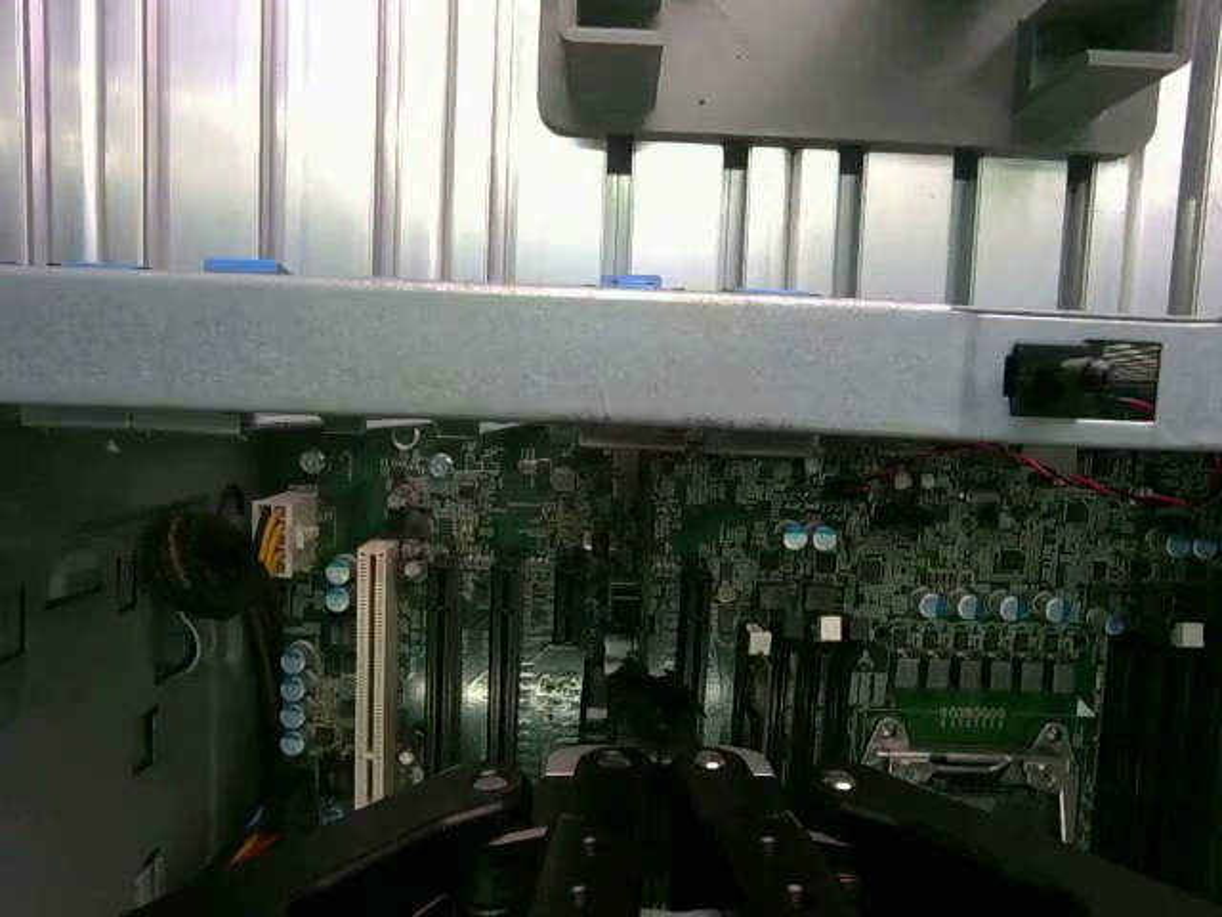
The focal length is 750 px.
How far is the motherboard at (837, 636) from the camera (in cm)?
24.0
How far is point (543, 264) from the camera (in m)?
0.256
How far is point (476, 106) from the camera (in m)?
0.253
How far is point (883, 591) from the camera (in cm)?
24.6
